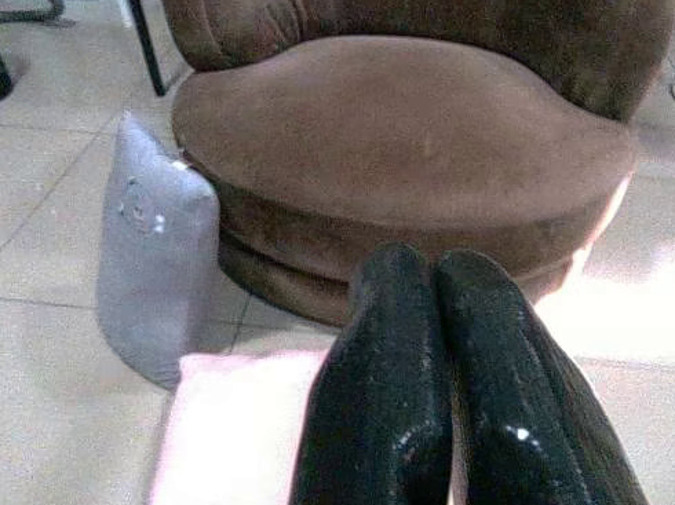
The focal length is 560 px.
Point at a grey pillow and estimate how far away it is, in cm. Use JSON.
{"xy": [157, 270], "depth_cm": 78.2}
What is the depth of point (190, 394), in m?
0.770
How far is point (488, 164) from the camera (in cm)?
73.6
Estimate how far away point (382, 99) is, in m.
0.828
